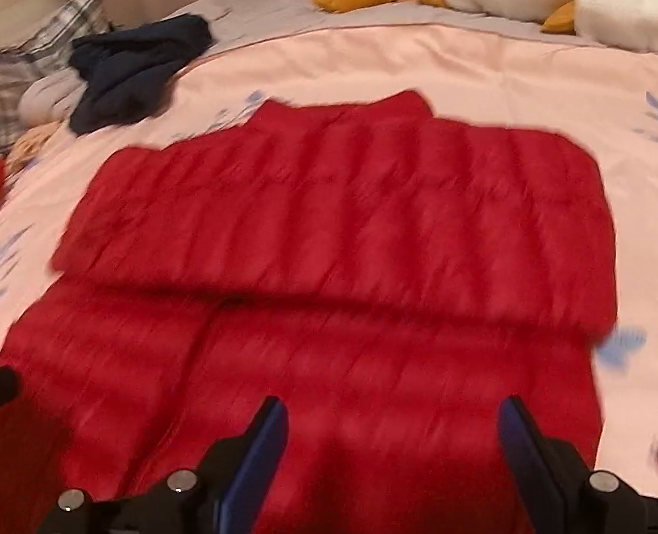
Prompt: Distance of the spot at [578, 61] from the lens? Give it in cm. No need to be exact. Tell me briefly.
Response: Looking through the camera, the spot at [578, 61] is about 43 cm away.

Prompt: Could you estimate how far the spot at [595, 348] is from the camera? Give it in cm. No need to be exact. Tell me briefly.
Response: From the viewpoint of this photo, the spot at [595, 348] is 19 cm away.

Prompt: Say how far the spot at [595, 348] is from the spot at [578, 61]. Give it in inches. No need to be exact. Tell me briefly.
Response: A string stretched from the spot at [595, 348] to the spot at [578, 61] would measure 18 in.

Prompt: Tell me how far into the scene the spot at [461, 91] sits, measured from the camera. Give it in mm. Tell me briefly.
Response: Relative to the camera, the spot at [461, 91] sits at a depth of 454 mm.

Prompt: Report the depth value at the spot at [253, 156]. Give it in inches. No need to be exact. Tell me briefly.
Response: The estimated depth of the spot at [253, 156] from the camera is 11 in.

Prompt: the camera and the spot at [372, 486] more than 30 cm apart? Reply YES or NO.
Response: NO.

